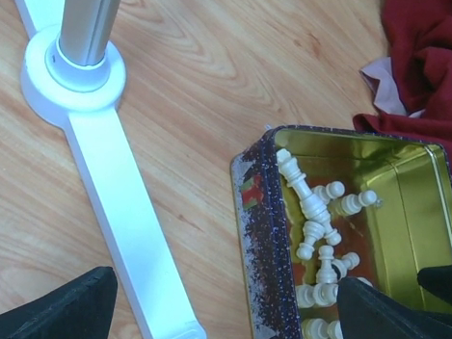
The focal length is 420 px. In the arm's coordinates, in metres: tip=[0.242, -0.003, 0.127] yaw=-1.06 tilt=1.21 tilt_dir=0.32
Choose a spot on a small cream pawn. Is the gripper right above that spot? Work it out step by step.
Small cream pawn: at (326, 274)
Where the gripper would land: (148, 307)
Gap right in the picture: about 0.129 m
Gap up in the picture: about 0.031 m
Picture right, in the arm's axes = (cos(yaw), sin(yaw)) = (cos(-1.06), sin(-1.06)) = (0.489, -0.872)
Picture up, in the arm's axes = (-sin(yaw), cos(yaw)) = (0.872, 0.489)
Move = gap right * picture right + gap up * picture up = 0.129 * (0.489, -0.872) + 0.031 * (0.872, 0.489) = (0.090, -0.097) m
Target = tip + move = (0.242, -0.003) + (0.090, -0.097) = (0.332, -0.100) m
Distance to move = sqrt(0.090^2 + (-0.097)^2) = 0.132 m
Lined up (within 0.02 m)? 0.132 >= 0.02, so no
